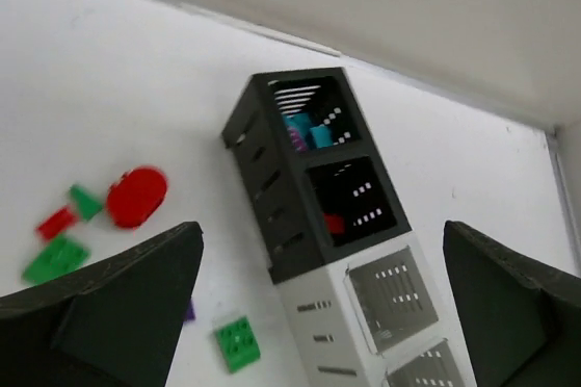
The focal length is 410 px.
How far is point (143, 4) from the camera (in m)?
0.498
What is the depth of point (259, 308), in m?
0.435
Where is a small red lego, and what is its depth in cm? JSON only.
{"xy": [63, 218], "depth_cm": 36.7}
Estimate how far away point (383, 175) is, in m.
0.409
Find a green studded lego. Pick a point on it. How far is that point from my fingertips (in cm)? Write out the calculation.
Where the fingertips would meet: at (319, 230), depth ≈ 14.9 cm
Green studded lego: at (236, 340), depth ≈ 39.5 cm
Ahead = object depth − fingertip depth = 39.5 − 14.9 = 24.6 cm
Right of the fingertips ≈ -9.1 cm
Down from the fingertips ≈ 13.5 cm
Straight-line distance = √(ahead² + right² + down²) = √(24.6² + (-9.1)² + 13.5²) = 29.5 cm
